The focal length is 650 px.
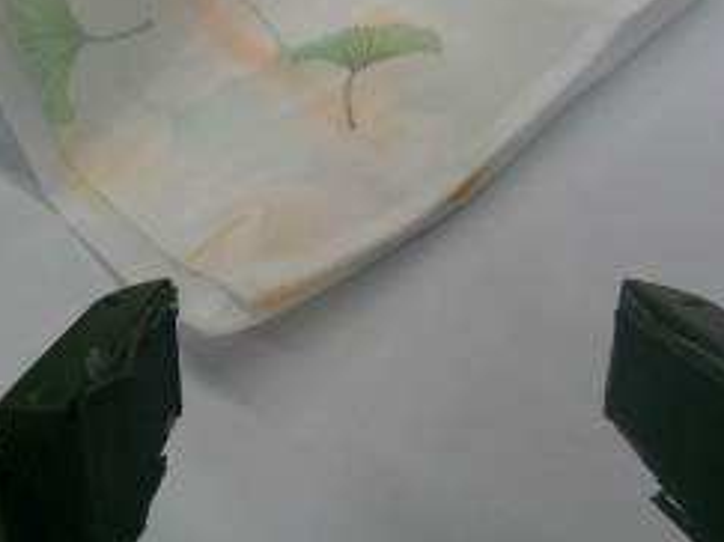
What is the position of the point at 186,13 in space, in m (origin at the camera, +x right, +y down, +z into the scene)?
(-0.072, -0.105, 0.264)

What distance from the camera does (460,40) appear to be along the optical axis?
250 millimetres

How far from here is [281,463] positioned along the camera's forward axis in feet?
0.522

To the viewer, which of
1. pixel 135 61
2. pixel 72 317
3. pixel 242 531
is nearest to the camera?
pixel 242 531

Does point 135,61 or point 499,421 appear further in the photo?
point 135,61

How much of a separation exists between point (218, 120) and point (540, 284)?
126 mm

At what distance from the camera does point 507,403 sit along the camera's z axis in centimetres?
16.6

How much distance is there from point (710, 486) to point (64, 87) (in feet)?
0.731

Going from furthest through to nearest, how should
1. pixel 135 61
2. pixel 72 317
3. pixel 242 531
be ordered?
pixel 135 61 > pixel 72 317 > pixel 242 531

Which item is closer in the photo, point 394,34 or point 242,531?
point 242,531

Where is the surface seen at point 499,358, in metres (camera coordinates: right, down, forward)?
(0.036, 0.023, 0.173)

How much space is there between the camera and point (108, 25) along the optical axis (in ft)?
0.757

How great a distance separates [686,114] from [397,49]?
104 millimetres

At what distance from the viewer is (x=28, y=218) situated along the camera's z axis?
0.696 ft

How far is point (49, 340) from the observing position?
0.599 feet

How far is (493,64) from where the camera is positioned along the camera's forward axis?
23.9 centimetres

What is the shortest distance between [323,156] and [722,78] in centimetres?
14.3

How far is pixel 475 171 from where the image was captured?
0.671 feet

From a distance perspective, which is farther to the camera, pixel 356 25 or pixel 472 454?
pixel 356 25

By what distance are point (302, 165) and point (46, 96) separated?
91mm

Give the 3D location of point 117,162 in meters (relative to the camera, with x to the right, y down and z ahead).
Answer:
(-0.086, -0.038, 0.224)

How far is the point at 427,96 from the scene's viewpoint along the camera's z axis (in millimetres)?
231

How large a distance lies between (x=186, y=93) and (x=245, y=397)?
12.9 centimetres
